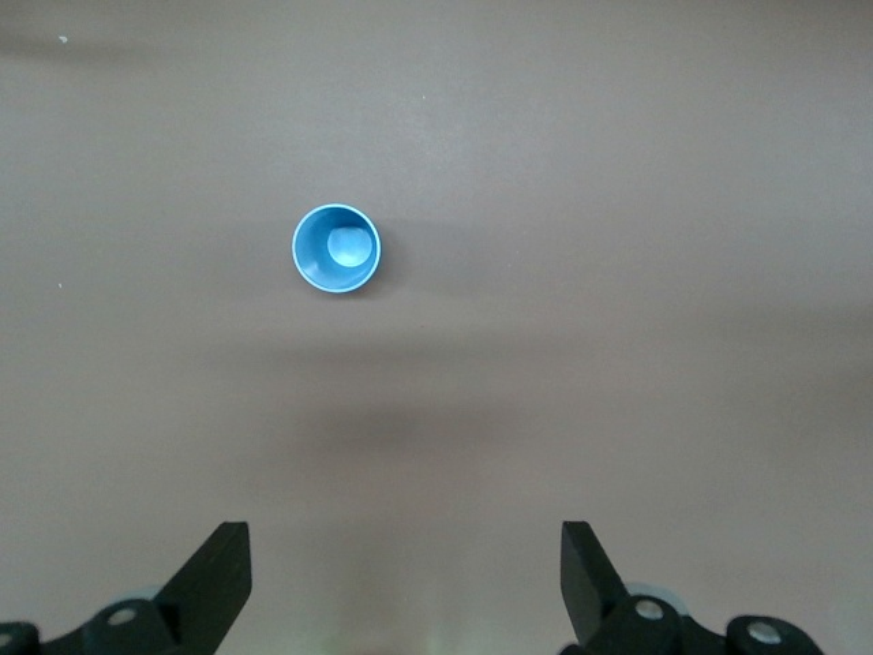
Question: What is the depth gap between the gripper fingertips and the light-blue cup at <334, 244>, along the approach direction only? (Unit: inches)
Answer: 16.3

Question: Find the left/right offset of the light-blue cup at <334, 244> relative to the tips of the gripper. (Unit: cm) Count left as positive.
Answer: 10.4

